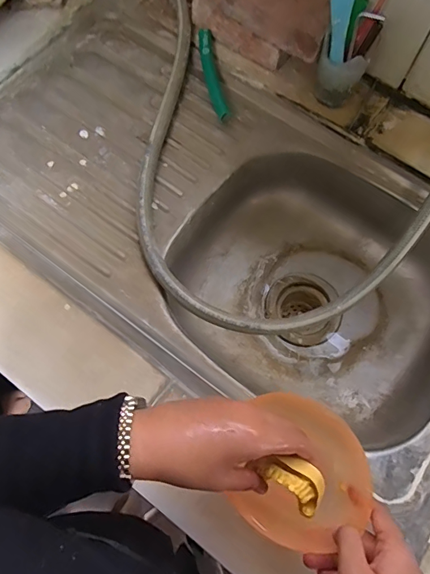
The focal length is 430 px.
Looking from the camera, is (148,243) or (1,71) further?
(1,71)

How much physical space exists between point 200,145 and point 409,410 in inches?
16.42

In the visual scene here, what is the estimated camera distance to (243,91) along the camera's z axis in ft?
2.003

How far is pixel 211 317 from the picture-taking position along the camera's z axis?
0.472m

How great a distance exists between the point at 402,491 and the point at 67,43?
706mm

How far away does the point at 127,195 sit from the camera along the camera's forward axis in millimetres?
536

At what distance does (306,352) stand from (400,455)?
0.597ft

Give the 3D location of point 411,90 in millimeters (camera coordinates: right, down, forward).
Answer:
(267, -268, 584)

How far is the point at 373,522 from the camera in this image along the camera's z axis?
0.326 metres

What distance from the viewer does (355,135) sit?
575 mm

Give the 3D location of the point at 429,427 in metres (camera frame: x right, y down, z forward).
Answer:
(0.226, 0.148, 0.452)

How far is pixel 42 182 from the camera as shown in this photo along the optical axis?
53.5 cm

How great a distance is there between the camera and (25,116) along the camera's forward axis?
1.886 ft

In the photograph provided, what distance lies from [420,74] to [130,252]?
0.441 meters

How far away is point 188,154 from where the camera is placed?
55.9 centimetres

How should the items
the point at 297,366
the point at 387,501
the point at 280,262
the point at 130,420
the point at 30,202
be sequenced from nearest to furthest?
1. the point at 130,420
2. the point at 387,501
3. the point at 30,202
4. the point at 297,366
5. the point at 280,262

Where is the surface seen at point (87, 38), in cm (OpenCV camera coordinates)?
(-18.5, -36.1, 62.5)

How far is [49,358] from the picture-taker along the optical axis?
0.441 metres

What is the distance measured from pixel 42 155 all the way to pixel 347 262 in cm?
44.6

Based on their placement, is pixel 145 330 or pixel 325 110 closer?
pixel 145 330

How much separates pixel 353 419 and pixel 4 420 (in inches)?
16.16

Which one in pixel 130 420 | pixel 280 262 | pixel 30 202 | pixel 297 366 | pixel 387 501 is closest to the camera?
pixel 130 420

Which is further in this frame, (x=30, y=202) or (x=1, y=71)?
(x=1, y=71)
